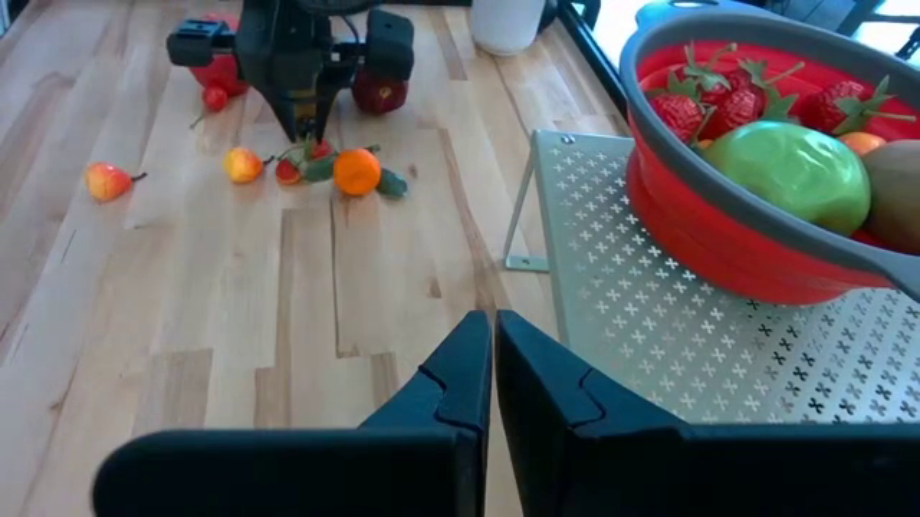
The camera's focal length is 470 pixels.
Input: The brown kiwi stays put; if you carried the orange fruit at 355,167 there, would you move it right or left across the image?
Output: right
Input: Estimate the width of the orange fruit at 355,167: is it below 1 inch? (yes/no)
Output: No.
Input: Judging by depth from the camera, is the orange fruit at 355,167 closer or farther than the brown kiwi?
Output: farther
